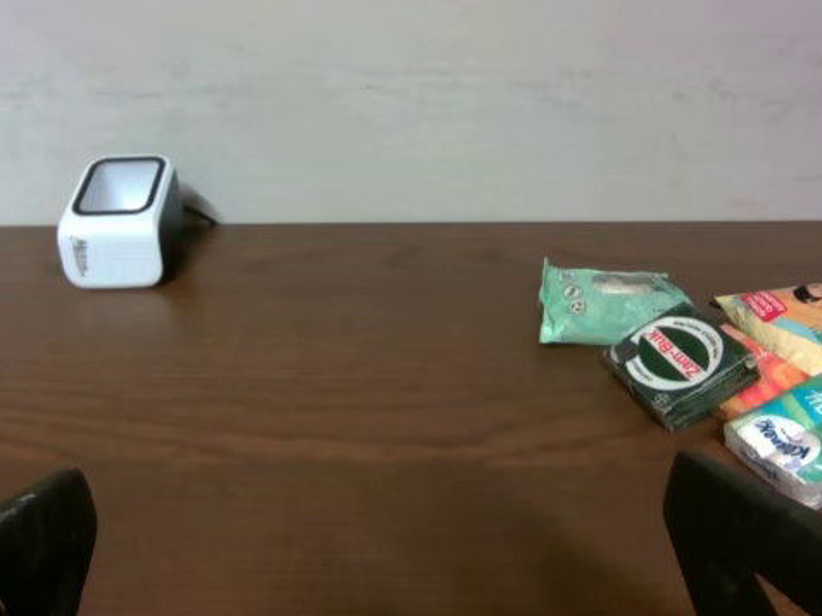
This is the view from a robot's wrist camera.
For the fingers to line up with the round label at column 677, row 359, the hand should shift 7.6in to the right.
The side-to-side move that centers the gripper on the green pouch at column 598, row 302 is 6.6in to the right.
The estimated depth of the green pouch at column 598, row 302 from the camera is 16.1in.
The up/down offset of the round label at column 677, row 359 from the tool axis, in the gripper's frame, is 4.1in down.
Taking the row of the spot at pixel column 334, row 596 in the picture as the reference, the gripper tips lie above it.
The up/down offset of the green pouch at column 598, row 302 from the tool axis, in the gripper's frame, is 3.8in down.
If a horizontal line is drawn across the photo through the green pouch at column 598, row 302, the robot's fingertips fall below it.
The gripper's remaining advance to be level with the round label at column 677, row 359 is 9.2in.
